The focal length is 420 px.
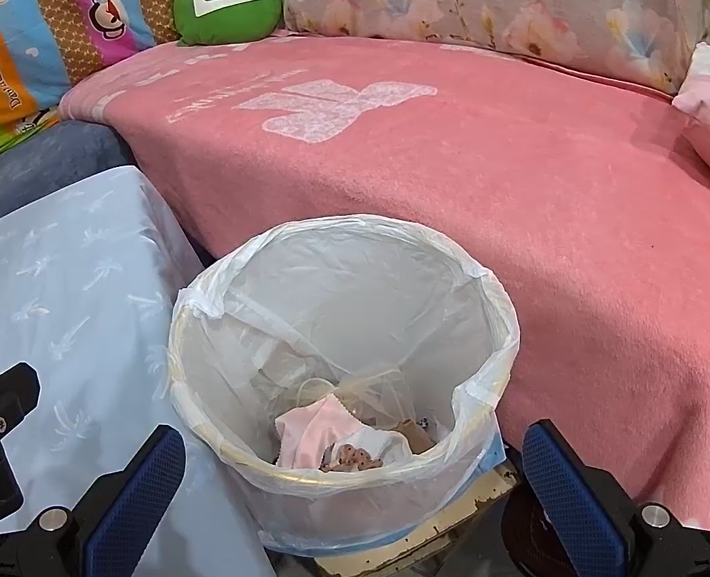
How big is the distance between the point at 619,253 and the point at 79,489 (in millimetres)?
440

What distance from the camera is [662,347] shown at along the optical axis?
0.250 meters

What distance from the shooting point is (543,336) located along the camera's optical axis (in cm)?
32.1

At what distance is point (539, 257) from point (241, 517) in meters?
0.278

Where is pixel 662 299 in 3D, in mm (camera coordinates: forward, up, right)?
(264, -5, 239)

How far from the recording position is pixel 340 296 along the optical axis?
42.3 cm

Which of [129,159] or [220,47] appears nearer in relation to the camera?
[129,159]

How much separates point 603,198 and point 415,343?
24.5cm

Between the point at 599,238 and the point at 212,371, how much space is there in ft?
1.109

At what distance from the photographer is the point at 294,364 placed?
448 millimetres

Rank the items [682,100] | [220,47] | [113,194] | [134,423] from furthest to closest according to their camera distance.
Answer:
[220,47] → [113,194] → [682,100] → [134,423]

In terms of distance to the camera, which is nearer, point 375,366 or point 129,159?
point 375,366

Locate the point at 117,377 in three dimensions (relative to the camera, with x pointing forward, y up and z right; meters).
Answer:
(0.273, -0.064, -0.178)

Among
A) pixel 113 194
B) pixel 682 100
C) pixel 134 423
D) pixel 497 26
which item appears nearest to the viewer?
pixel 134 423

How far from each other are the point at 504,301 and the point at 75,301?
377 millimetres

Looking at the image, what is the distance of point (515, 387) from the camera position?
363 mm

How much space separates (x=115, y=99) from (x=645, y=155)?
0.992 metres

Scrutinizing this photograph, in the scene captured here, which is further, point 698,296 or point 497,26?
point 497,26

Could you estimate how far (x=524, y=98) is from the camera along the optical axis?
0.568m

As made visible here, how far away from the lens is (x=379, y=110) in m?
0.527

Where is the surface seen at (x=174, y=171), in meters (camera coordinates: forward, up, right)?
(0.618, 0.192, -0.289)

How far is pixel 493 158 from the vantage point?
418 millimetres

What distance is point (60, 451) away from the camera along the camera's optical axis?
0.224 metres
